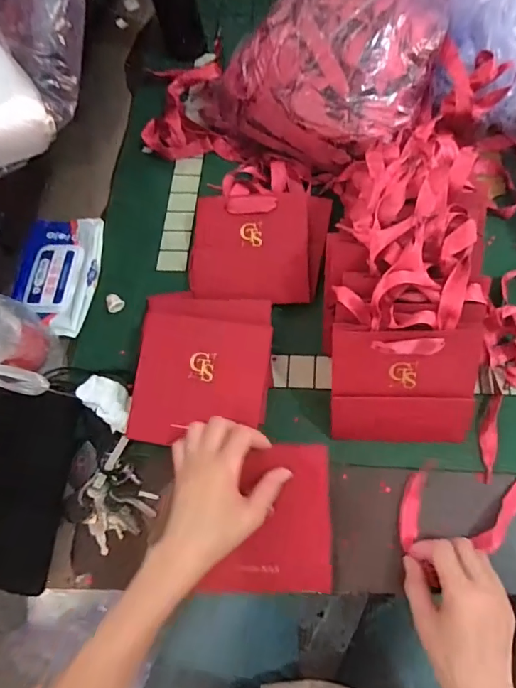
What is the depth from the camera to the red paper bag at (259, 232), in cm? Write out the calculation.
Edges: (191, 240), (325, 240)
Actual size across the line of sight ≈ 16.7 cm
Size in pixels = 325 − 191 = 134 px
Focal length ≈ 440 px
Depth = focal length × actual size / size in pixels = 440 × 16.7 / 134 = 54.8 cm
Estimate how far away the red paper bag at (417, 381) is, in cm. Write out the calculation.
Edges: (331, 382), (477, 382)
Actual size across the line of sight ≈ 14.3 cm
Size in pixels = 477 − 331 = 146 px
Depth = focal length × actual size / size in pixels = 440 × 14.3 / 146 = 43.1 cm
